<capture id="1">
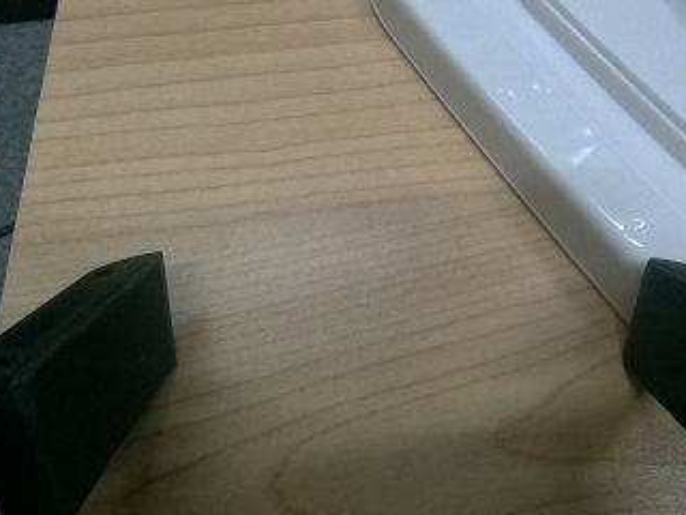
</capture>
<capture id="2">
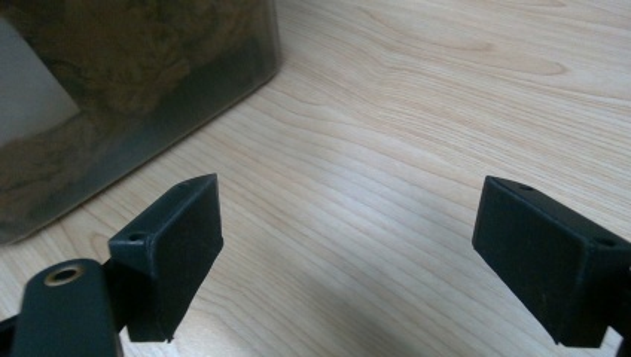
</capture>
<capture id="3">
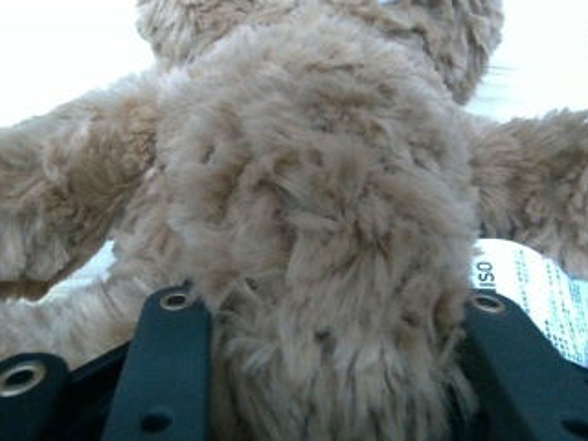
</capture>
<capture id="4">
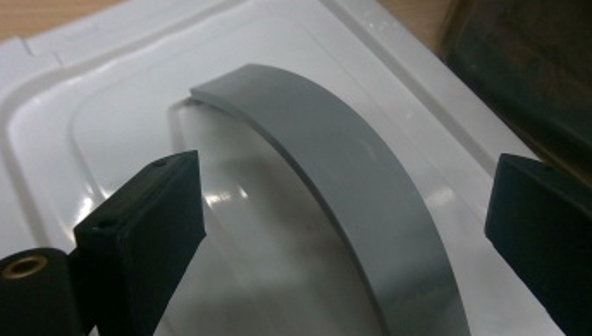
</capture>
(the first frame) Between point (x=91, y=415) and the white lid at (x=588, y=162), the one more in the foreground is point (x=91, y=415).
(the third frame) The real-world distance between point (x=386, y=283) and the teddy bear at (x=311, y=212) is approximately 1.8 cm.
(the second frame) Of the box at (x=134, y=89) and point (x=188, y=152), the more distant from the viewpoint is point (x=188, y=152).
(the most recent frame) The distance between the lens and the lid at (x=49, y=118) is 14.5 cm.
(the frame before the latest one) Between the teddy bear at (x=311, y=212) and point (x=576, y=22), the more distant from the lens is point (x=576, y=22).
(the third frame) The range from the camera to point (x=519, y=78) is 22.8 cm.
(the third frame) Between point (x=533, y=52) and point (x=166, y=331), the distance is 25.9 cm.
